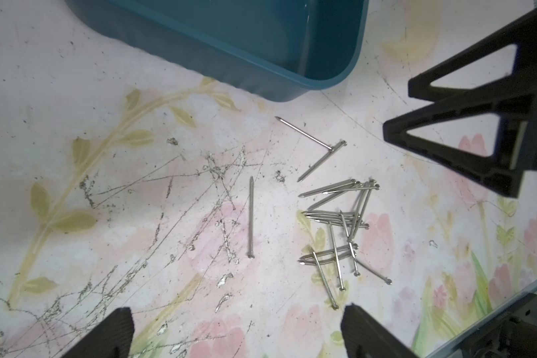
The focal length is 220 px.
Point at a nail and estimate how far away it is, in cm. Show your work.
Location: (335, 307)
Endpoints: (312, 252), (336, 309)
Apparent size = sqrt((336 - 312)^2 + (309 - 252)^2) = 62 px
Physical size ≈ 7.0 cm
Depth = focal length * physical size / apparent size = 220 * 7.0 / 62 = 24.8 cm
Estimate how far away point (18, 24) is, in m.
0.16
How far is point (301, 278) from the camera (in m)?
0.24
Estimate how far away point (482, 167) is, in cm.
13.8
